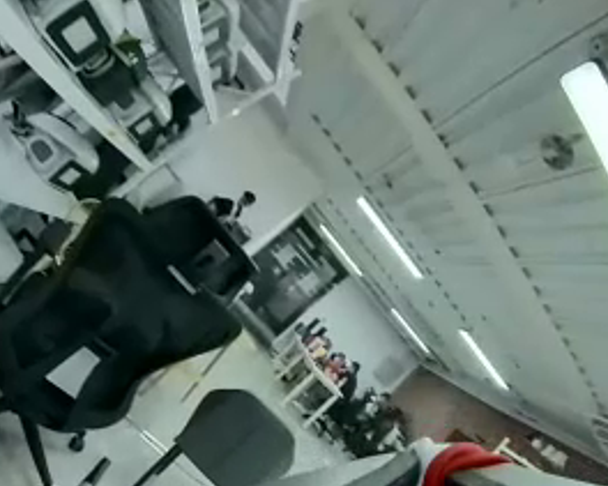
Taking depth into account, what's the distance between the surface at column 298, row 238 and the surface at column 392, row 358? 2.47 meters
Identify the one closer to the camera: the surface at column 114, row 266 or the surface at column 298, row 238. the surface at column 114, row 266
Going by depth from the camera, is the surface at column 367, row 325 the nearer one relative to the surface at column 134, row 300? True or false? false
